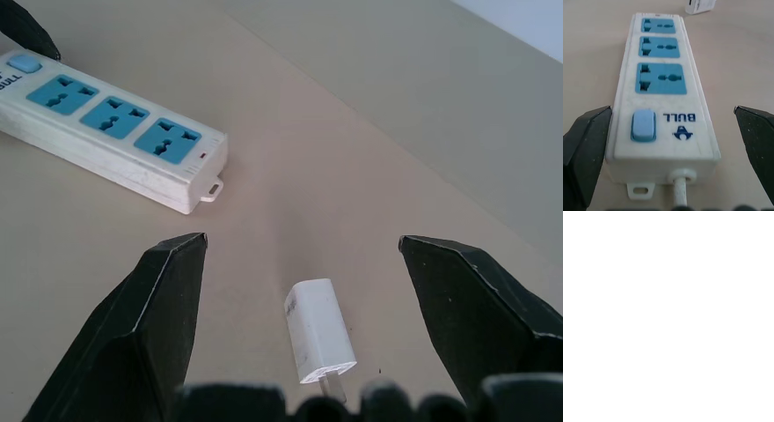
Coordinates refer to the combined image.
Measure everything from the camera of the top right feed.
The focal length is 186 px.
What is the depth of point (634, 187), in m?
0.101
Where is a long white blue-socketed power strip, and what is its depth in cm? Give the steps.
Location: (664, 98)
Opposite edges: (612, 113), (702, 89)
Span in pixels = √((702 - 612)² + (113 - 89)²) = 93 px
Actual span ≈ 5.7 cm
Depth = focal length × actual span / span in pixels = 186 × 5.7 / 93 = 11.4 cm
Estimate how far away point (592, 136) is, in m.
0.075
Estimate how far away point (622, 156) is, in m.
0.084
